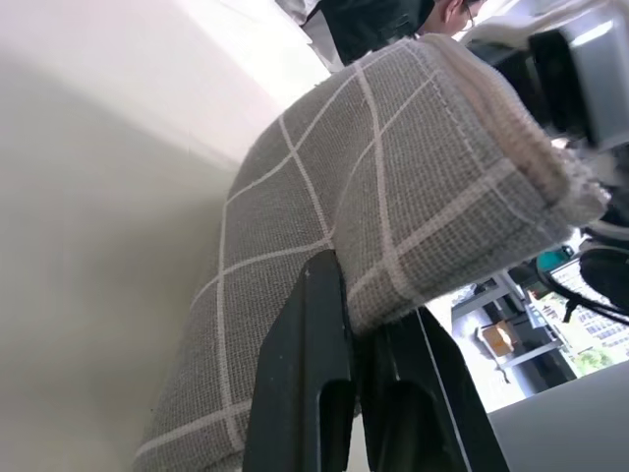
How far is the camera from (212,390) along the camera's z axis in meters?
0.088

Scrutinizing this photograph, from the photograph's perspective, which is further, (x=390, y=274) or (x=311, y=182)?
(x=311, y=182)

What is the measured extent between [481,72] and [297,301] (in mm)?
61

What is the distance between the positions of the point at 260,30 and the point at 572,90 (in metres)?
0.487

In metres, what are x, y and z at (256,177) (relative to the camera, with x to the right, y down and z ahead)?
(-0.021, -0.022, 0.146)

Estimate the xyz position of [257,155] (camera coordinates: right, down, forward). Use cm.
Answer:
(-2.1, -3.2, 15.3)

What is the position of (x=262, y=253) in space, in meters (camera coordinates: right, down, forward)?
(-0.014, 0.005, 0.116)

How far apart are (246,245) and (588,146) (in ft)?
0.398

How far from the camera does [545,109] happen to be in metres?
0.136

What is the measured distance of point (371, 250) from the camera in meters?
0.069

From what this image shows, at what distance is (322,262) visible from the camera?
75 mm

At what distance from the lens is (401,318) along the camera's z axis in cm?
6.4

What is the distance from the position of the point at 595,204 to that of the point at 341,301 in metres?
0.043

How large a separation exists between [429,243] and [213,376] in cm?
6.0

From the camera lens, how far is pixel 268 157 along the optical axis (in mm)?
146

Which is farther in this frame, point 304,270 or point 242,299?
point 242,299

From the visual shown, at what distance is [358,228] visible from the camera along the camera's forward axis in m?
0.076

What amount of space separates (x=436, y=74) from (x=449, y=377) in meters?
0.066

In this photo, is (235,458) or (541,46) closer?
(235,458)

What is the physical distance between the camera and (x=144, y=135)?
0.731 ft

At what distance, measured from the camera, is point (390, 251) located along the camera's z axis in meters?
0.066
